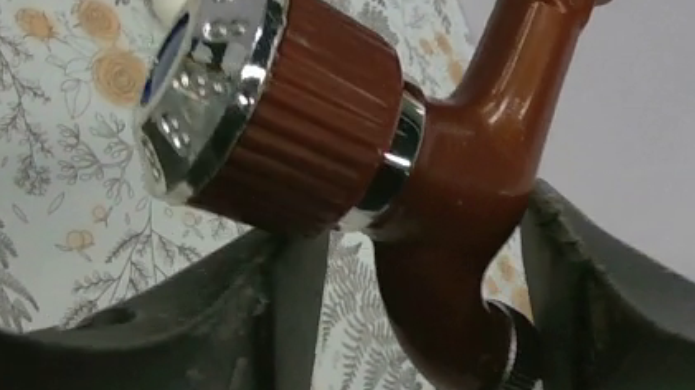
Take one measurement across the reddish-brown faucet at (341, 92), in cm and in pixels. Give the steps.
True span ≈ 7.0 cm
Edges: (167, 40), (540, 153)
Span in the image = √((540 - 167)² + (153 - 40)²) = 390 px
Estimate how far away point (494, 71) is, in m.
0.123
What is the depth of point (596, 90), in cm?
72.2
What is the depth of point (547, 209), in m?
0.123
